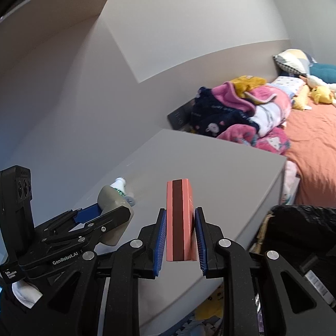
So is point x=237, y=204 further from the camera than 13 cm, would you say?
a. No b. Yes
b
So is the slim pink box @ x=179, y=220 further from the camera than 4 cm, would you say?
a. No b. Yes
b
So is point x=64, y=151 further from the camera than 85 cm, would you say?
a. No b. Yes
a
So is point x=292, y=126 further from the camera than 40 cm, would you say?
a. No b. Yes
b
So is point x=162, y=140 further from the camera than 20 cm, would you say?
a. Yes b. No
a
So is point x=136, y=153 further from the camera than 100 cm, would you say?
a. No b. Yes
a
